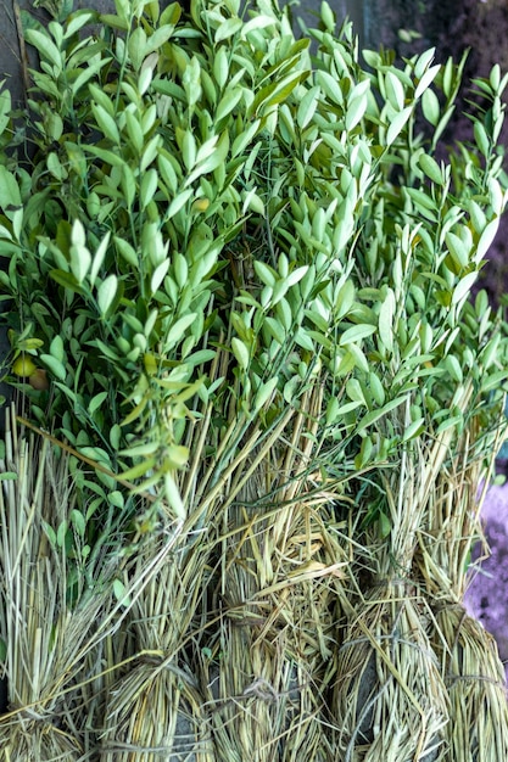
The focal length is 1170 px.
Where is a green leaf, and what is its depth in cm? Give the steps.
Pixel: (388, 320)
Edges: (388, 351), (389, 287)
Apparent span = √((389 - 388)² + (351 - 287)²) = 64 px
True span ≈ 6.4 cm
Distance = focal length · true span / apparent span = 1170 · 6.4 / 64 = 117.0 cm
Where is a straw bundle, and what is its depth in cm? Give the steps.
Pixel: (278, 605)
Edges: (263, 758), (314, 390)
Apparent span = √((314 - 263)² + (758 - 390)²) = 372 px
True span ≈ 38.7 cm
Distance = focal length · true span / apparent span = 1170 · 38.7 / 372 = 121.7 cm
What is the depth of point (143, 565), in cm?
115.0
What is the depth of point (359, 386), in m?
1.195
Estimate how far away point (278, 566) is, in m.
1.217
